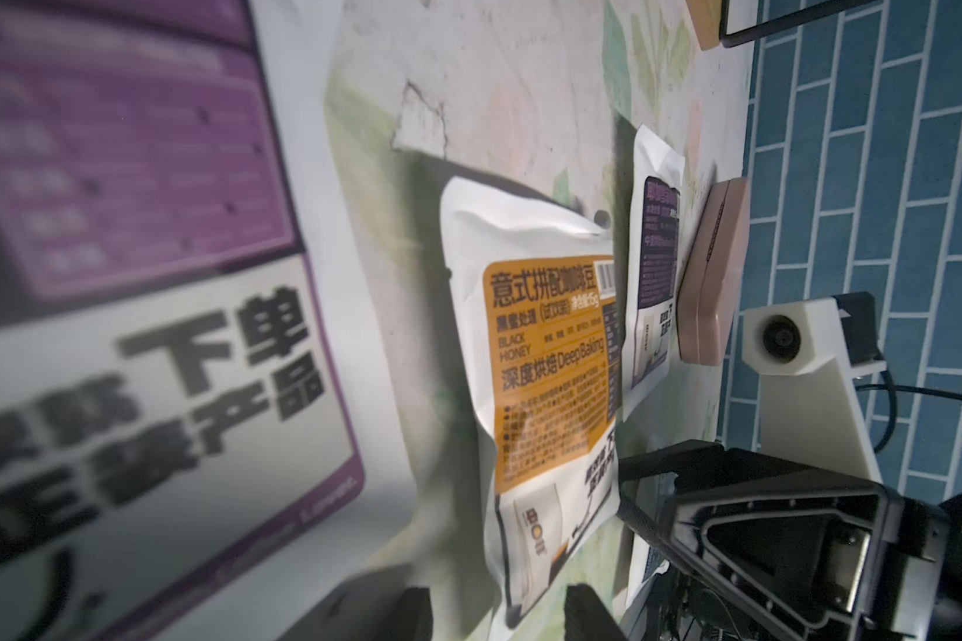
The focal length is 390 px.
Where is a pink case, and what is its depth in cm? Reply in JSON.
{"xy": [713, 275], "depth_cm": 28.5}
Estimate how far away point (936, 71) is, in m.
0.447
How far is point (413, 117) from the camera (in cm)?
8.1
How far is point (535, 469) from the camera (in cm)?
11.2
